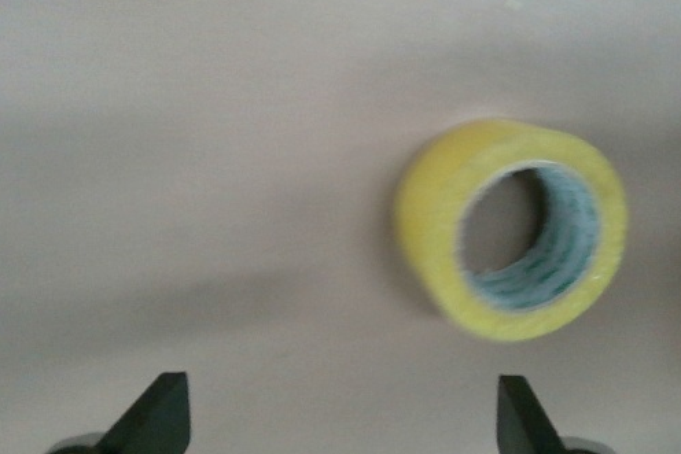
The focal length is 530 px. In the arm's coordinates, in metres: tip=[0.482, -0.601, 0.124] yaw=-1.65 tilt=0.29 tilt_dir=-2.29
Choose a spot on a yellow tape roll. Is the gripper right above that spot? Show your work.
Yellow tape roll: pixel (519, 302)
Where the gripper would land: (299, 263)
Error right in the picture ≈ 0.108 m
Error up in the picture ≈ -0.018 m
Picture right, in the arm's axes = (cos(yaw), sin(yaw)) = (cos(-1.65), sin(-1.65)) = (-0.079, -0.997)
Picture up, in the arm's axes = (-sin(yaw), cos(yaw)) = (0.997, -0.079)
Move = error right · picture right + error up · picture up = 0.108 · (-0.079, -0.997) + (-0.018) · (0.997, -0.079) = (-0.026, -0.106) m
Target = tip + move = (0.482, -0.601) + (-0.026, -0.106) = (0.456, -0.707) m
Distance to move = √((-0.026)² + (-0.106)²) = 0.109 m
Lined up (within 0.02 m)? 0.109 ≥ 0.02, so no
